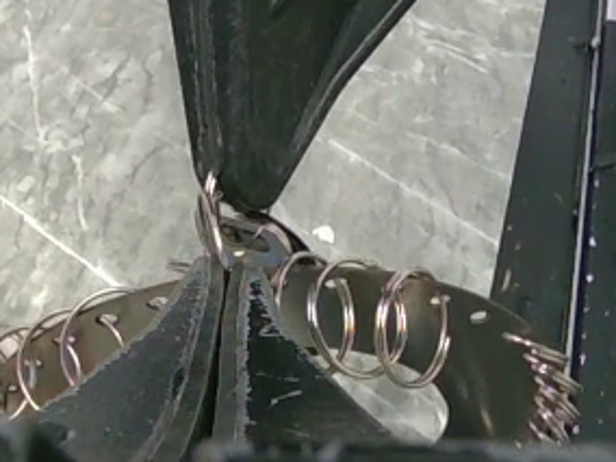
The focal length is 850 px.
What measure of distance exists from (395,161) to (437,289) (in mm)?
243

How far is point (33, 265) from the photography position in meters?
0.342

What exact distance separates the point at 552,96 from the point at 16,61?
10.90 inches

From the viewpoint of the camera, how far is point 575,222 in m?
0.386

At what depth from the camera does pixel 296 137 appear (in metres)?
0.157

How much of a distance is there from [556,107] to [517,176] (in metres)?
0.060

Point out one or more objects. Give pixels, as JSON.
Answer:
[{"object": "keyring", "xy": [387, 317]}]

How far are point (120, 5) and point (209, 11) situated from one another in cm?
34.2

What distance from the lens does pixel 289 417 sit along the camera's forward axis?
84mm

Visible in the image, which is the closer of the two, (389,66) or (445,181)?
(445,181)

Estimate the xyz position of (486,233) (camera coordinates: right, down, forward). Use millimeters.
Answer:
(77, 0, 374)

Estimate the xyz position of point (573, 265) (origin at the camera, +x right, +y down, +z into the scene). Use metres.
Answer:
(0.113, 0.014, 0.369)

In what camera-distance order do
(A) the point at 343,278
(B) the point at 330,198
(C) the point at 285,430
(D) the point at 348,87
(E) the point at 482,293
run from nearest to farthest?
(C) the point at 285,430, (A) the point at 343,278, (E) the point at 482,293, (B) the point at 330,198, (D) the point at 348,87

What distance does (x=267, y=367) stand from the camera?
97 millimetres

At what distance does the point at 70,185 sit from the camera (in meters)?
0.372

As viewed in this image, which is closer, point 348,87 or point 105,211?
point 105,211

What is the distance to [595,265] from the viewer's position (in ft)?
1.197

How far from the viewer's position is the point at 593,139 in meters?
0.419
